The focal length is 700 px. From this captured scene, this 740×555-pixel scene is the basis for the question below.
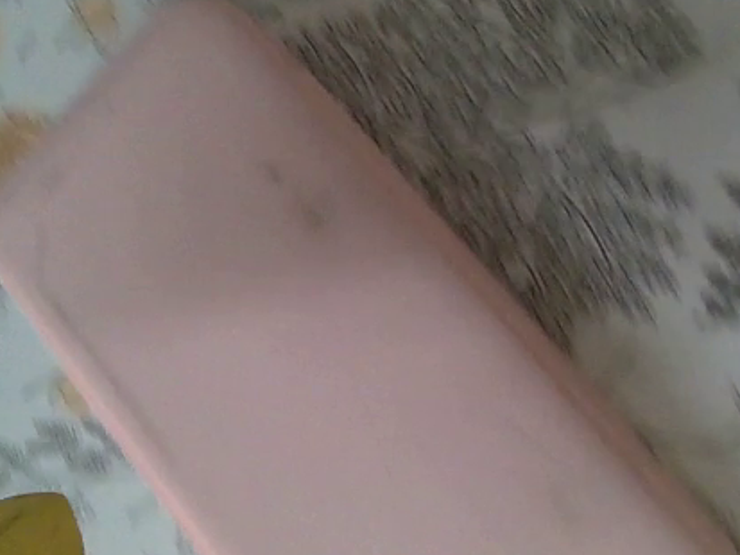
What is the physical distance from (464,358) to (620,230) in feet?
0.163

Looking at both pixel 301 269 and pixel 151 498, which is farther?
pixel 151 498

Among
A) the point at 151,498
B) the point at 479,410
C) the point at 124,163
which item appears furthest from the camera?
the point at 151,498

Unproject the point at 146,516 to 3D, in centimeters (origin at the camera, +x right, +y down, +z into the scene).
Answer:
(-6.1, 6.5, 19.7)

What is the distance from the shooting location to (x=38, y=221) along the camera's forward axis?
0.560 ft

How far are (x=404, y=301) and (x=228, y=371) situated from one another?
0.042 m

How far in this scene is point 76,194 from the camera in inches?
6.61

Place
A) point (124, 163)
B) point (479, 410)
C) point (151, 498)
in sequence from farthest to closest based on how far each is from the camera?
1. point (151, 498)
2. point (124, 163)
3. point (479, 410)

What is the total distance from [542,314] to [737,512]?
0.202ft

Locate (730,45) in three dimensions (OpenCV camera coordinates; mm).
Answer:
(81, -52, 149)

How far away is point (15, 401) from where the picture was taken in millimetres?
210

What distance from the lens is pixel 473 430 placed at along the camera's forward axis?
14.2 centimetres

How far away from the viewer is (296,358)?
15.1 cm

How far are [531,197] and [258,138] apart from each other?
64 millimetres

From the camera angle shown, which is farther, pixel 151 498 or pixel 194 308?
pixel 151 498

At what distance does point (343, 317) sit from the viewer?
0.149m

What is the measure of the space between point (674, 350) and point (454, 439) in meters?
0.056

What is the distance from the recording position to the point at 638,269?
0.515 feet

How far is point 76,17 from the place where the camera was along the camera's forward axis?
7.90 inches

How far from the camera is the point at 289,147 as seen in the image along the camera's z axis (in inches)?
6.02

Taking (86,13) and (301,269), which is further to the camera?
(86,13)

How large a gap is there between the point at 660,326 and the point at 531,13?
0.261 feet

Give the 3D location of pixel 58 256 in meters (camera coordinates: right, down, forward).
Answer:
(-0.073, -0.005, 0.169)
